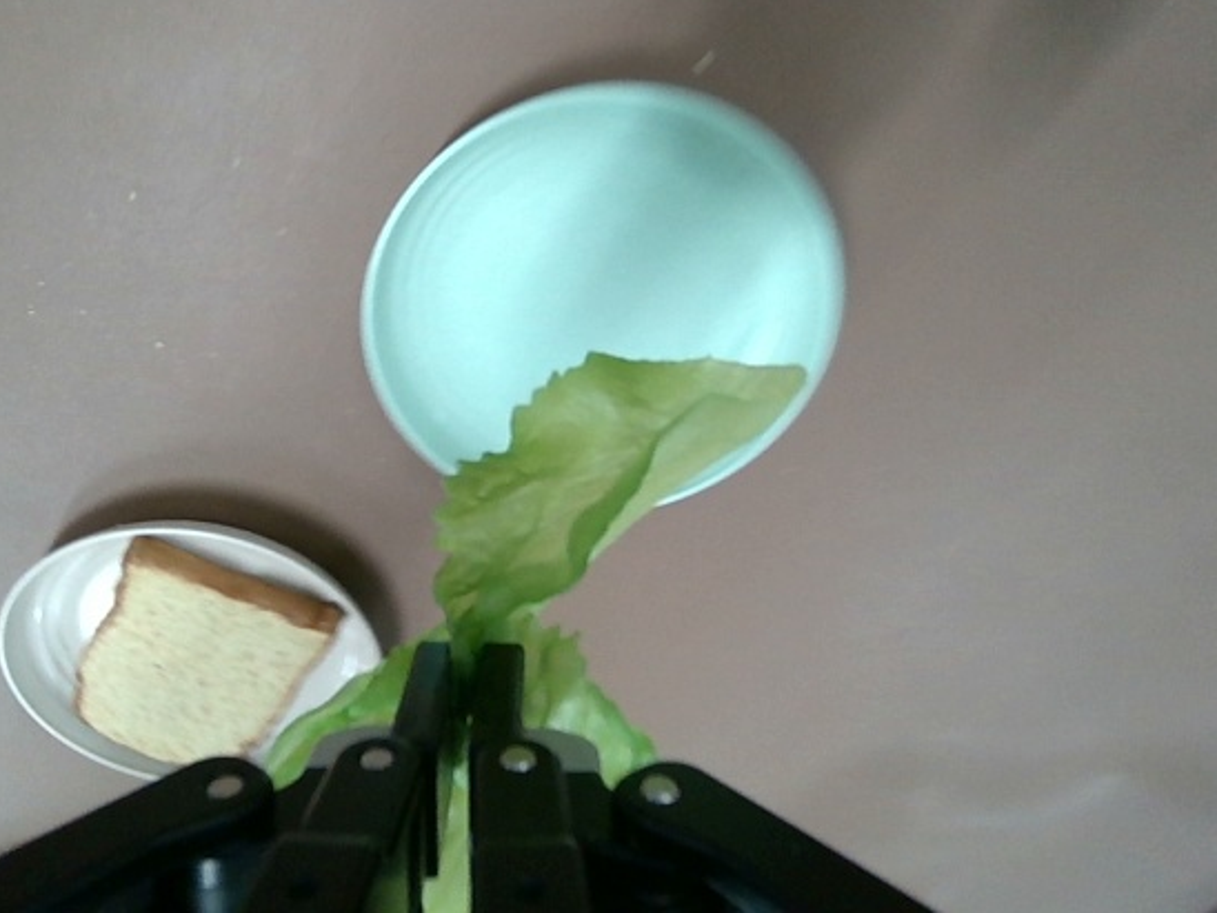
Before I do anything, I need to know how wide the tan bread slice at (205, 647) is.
10.5 cm
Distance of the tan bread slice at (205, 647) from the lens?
44.8 cm
